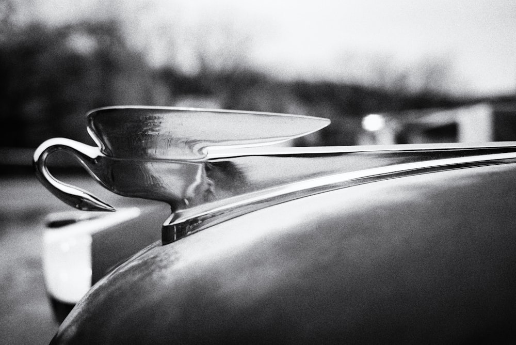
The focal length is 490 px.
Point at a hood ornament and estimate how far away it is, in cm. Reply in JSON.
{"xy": [161, 150], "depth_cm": 37.5}
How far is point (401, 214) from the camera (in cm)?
34.5
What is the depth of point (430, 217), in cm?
33.9
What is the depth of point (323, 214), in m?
0.361
